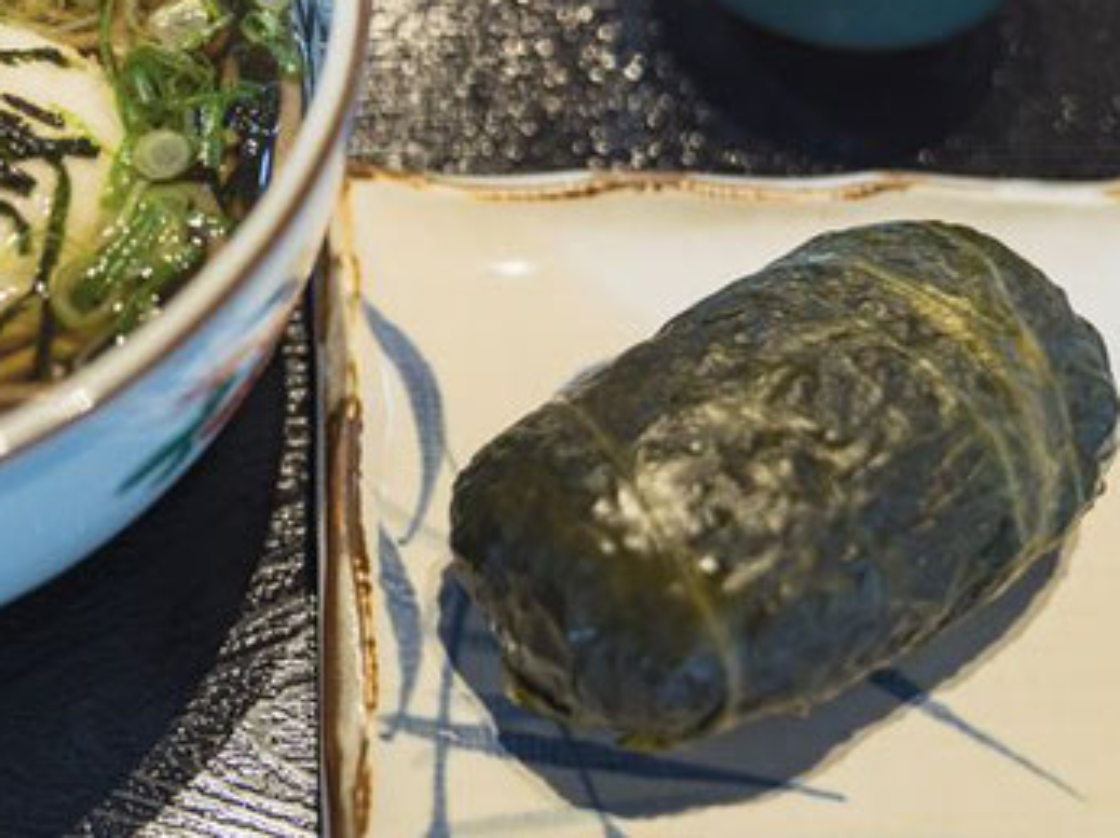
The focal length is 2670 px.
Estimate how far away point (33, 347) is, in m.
0.417
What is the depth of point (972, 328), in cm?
44.0
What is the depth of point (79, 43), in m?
0.460
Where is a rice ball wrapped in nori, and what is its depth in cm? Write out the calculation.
Pixel: (788, 480)
Edge pixels: (496, 629), (1092, 331)
Apparent span = √((1092 - 496)² + (629 - 331)²) = 666 px
Physical span ≈ 10.5 cm
Distance = focal length · physical span / apparent span = 2670 · 10.5 / 666 = 42.1 cm
